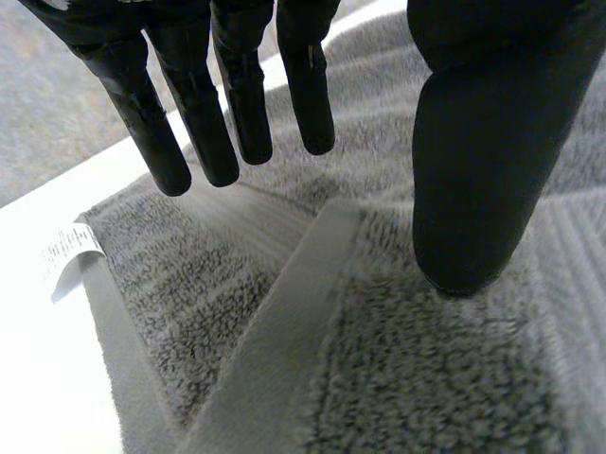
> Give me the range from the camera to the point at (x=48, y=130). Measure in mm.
488
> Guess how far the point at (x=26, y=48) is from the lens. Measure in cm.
44.7
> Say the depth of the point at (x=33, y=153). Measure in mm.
490
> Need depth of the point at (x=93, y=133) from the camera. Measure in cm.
51.3
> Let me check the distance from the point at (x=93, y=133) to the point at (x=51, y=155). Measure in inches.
2.4
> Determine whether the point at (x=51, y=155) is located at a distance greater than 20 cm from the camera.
yes
